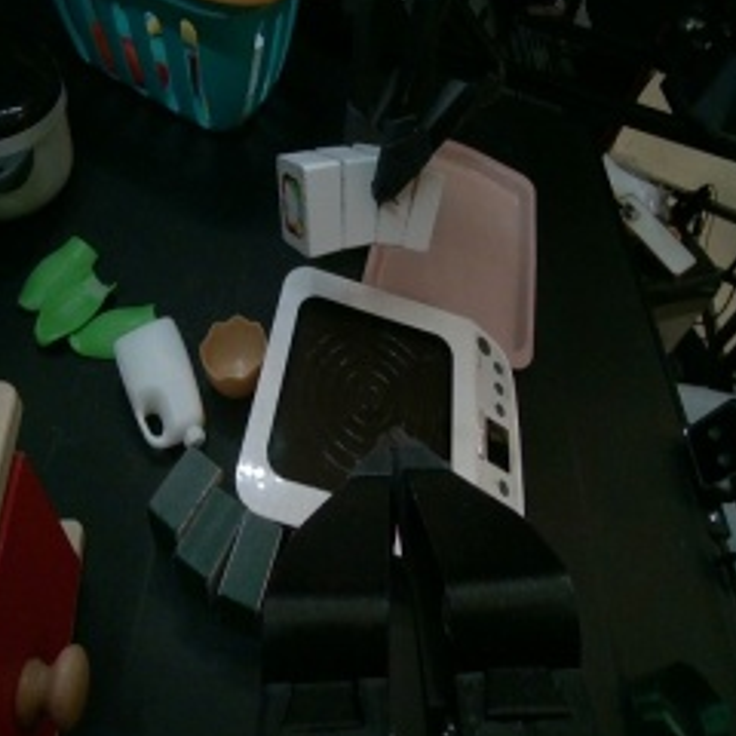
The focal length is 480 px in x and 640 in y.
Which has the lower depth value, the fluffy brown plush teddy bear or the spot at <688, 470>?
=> Not found.
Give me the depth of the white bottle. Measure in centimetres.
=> 30.4 centimeters.
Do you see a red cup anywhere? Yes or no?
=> No.
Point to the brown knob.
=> <69, 688>
